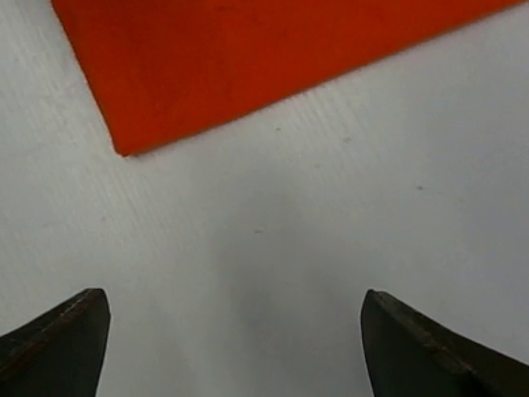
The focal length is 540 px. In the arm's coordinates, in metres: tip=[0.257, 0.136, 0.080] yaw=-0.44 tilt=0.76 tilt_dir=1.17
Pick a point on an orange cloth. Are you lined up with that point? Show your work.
Orange cloth: at (202, 12)
Where the gripper would land if it went straight down: (243, 258)
Gap right in the image ≈ -0.015 m
Gap up in the image ≈ 0.100 m
Image right, in the arm's axes = (cos(yaw), sin(yaw)) = (cos(-0.44), sin(-0.44)) = (0.905, -0.426)
Image up, in the arm's axes = (-sin(yaw), cos(yaw)) = (0.426, 0.905)
Move = gap right * image right + gap up * image up = -0.015 * (0.905, -0.426) + 0.100 * (0.426, 0.905) = (0.029, 0.097) m
New position = tip + move = (0.257, 0.136) + (0.029, 0.097) = (0.286, 0.233) m
Length of the move = sqrt(0.029^2 + 0.097^2) = 0.101 m
Lined up (within 0.02 m)? 0.101 >= 0.02, so no
